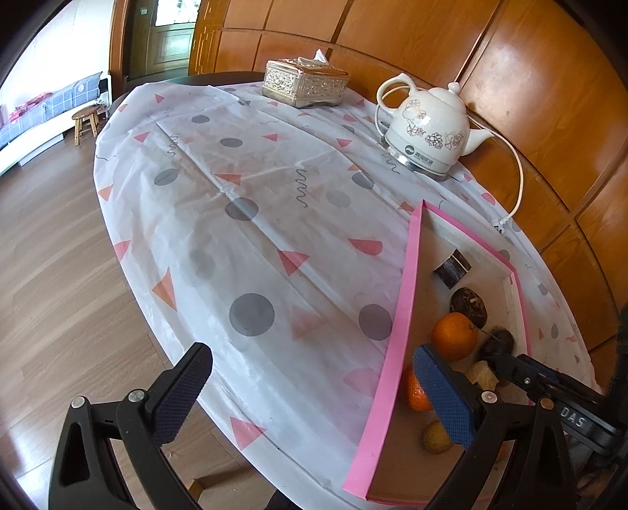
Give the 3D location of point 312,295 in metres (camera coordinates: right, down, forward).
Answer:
(0.000, 0.017, 0.183)

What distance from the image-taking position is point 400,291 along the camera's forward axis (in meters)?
0.207

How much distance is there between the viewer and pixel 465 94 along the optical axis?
346 millimetres

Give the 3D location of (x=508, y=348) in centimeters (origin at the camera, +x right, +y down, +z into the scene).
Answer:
(18.3, 7.0, 16.1)

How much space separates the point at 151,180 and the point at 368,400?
29.3cm

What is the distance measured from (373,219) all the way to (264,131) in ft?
0.736

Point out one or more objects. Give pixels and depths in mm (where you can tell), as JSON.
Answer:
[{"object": "white electric kettle", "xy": [427, 127], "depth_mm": 327}, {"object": "pink-rimmed cardboard tray", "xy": [404, 297], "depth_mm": 188}, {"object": "stool", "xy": [85, 112]}, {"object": "gold tissue box", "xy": [305, 82], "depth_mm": 382}]

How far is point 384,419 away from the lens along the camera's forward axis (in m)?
0.119

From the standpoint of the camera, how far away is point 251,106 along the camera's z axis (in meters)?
0.375

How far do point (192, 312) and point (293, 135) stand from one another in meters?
0.304

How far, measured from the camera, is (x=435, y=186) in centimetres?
36.3

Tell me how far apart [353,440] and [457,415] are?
0.097 meters

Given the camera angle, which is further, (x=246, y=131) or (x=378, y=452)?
(x=246, y=131)

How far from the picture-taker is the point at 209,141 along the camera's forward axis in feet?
0.892

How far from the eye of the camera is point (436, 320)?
0.666 ft

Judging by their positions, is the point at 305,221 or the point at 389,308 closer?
the point at 389,308

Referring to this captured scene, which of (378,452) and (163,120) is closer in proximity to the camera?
(378,452)

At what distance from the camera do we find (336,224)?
0.787ft
